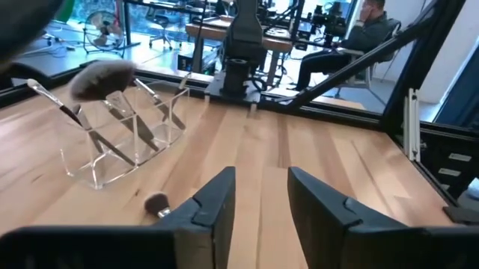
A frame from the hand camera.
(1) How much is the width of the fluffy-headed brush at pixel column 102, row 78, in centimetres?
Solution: About 4.4 centimetres.
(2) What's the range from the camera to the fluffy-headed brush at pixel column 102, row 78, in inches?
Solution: About 10.3 inches.
